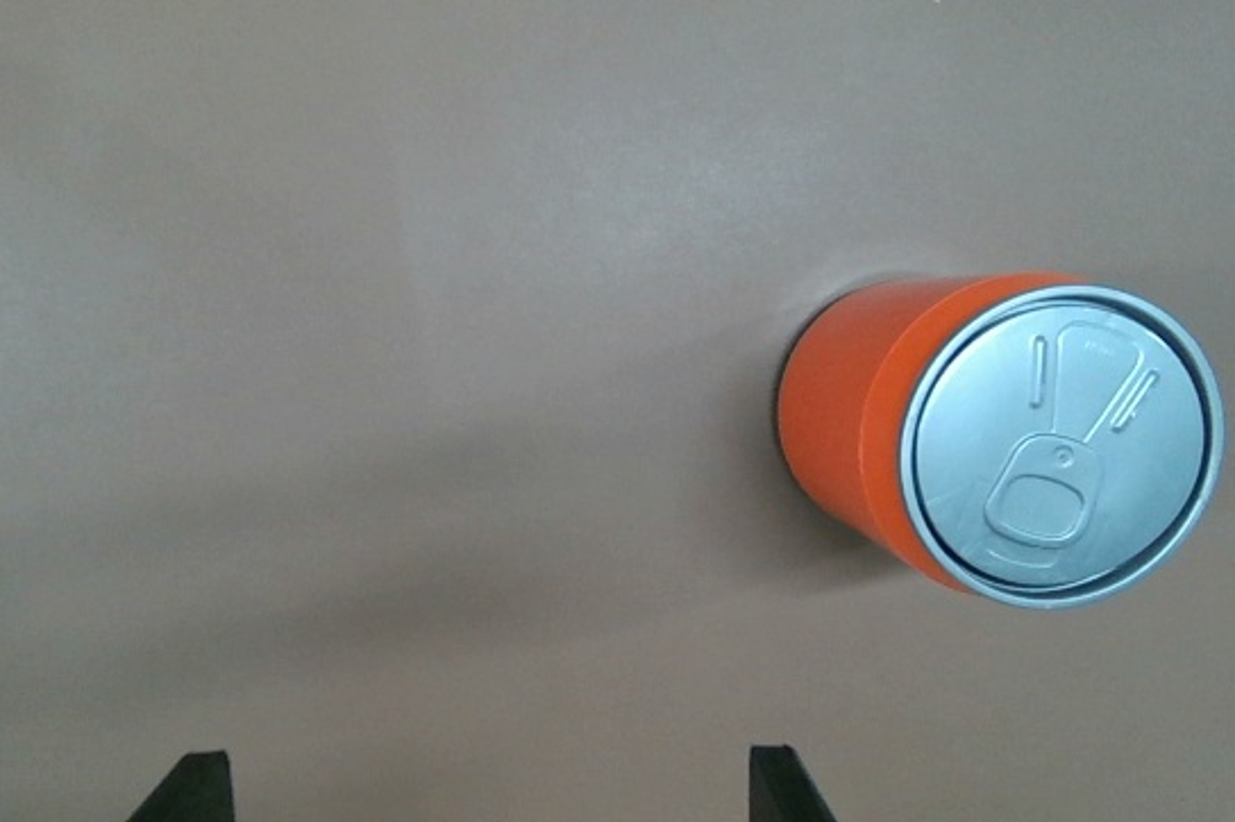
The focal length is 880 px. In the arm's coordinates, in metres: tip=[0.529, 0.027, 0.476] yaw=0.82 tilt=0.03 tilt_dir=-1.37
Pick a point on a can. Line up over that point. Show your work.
Can: at (1015, 428)
Where the gripper would land: (540, 432)
Error right in the picture ≈ 0.241 m
Error up in the picture ≈ 0.026 m
Picture right, in the arm's axes = (cos(yaw), sin(yaw)) = (cos(0.82), sin(0.82)) = (0.682, 0.731)
Picture up, in the arm's axes = (-sin(yaw), cos(yaw)) = (-0.731, 0.682)
Move = error right × picture right + error up × picture up = 0.241 × (0.682, 0.731) + 0.026 × (-0.731, 0.682) = (0.145, 0.194) m
New position = tip + move = (0.529, 0.027) + (0.145, 0.194) = (0.674, 0.221) m
Distance to move = √(0.145² + 0.194²) = 0.242 m
Already lined up (within 0.02 m)? 0.242 ≥ 0.02, so no
